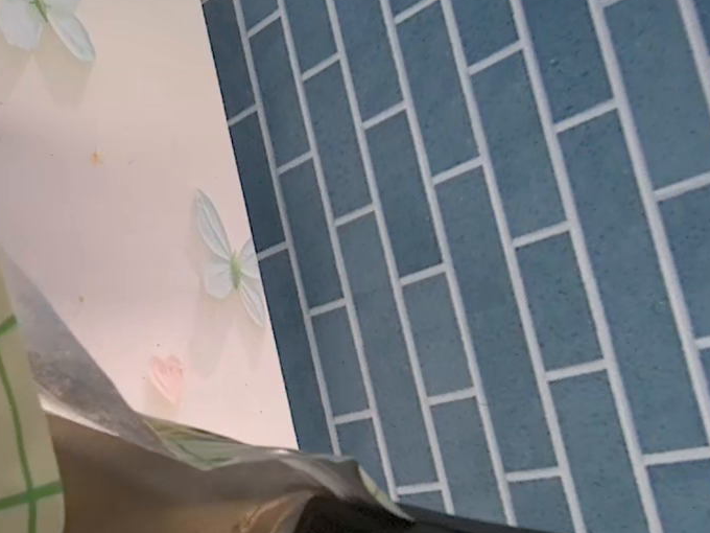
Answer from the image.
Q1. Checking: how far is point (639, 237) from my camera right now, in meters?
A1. 0.567

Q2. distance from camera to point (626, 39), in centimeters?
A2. 57.5

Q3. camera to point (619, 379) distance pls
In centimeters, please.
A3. 56.8

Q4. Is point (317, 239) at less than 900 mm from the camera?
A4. yes

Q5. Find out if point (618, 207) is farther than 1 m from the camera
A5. no

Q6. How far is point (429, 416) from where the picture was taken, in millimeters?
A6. 616

